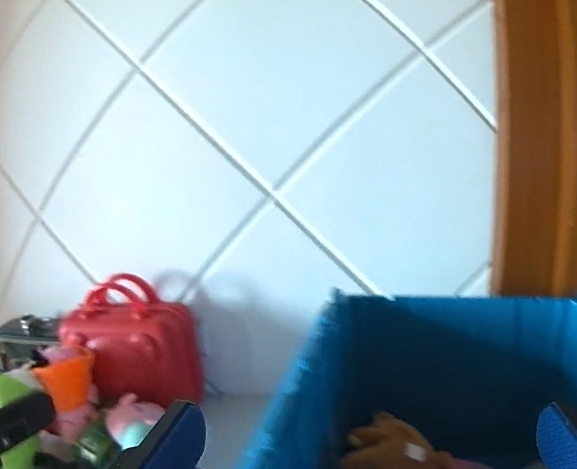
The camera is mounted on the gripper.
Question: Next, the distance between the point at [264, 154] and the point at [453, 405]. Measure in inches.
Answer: 22.5 inches

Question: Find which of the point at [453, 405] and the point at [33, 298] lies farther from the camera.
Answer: The point at [33, 298]

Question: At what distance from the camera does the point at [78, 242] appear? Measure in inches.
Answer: 33.7 inches

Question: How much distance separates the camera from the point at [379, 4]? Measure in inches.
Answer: 28.1 inches

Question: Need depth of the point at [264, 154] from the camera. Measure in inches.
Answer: 30.9 inches

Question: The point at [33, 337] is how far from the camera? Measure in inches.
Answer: 30.7 inches

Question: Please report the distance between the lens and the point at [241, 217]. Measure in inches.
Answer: 31.8 inches

